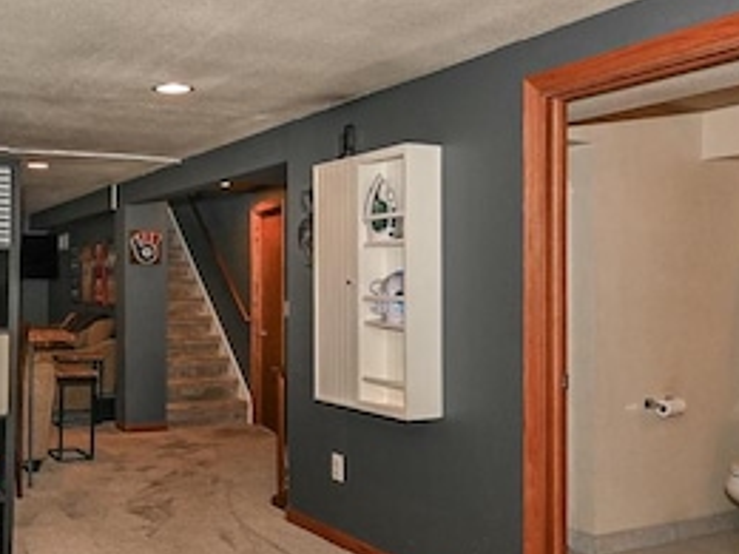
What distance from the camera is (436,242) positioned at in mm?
3888

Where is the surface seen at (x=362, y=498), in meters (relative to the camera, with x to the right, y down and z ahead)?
(-0.05, 1.08, 4.31)

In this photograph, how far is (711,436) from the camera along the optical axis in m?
5.15

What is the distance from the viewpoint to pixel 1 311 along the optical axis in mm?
3691

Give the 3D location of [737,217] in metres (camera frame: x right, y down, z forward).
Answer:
(1.94, -0.31, 5.32)

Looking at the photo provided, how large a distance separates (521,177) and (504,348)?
2.16 ft

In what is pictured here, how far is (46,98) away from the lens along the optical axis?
413cm

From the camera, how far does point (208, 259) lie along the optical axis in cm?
898

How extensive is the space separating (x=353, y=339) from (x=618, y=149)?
1.76 meters

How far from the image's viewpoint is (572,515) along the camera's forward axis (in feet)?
15.5

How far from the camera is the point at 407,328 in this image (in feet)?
12.4

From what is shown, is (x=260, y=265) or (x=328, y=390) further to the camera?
(x=260, y=265)

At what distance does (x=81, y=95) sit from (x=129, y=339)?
12.6 feet

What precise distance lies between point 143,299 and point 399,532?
428 cm

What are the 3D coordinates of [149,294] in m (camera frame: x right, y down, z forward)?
(-1.99, 0.15, 7.67)

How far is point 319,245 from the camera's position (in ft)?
14.1

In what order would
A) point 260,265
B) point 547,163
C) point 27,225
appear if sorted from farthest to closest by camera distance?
point 27,225
point 260,265
point 547,163

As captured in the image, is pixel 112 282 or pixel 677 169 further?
pixel 112 282

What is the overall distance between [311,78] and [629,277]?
2.00 meters

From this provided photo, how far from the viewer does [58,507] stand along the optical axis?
4933 millimetres

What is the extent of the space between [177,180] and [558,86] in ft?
12.0

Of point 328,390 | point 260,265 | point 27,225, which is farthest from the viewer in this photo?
point 27,225
